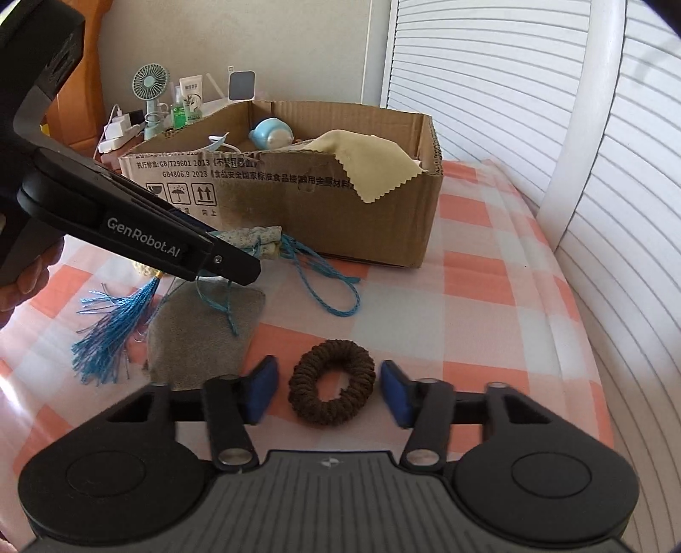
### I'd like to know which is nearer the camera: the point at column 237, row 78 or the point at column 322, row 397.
the point at column 322, row 397

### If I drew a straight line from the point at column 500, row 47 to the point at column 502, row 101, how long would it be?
99 millimetres

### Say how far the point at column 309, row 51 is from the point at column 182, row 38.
389 millimetres

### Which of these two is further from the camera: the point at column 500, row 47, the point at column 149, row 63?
the point at column 149, row 63

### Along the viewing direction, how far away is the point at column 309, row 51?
748 millimetres

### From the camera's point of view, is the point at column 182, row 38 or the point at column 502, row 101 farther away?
the point at column 182, row 38

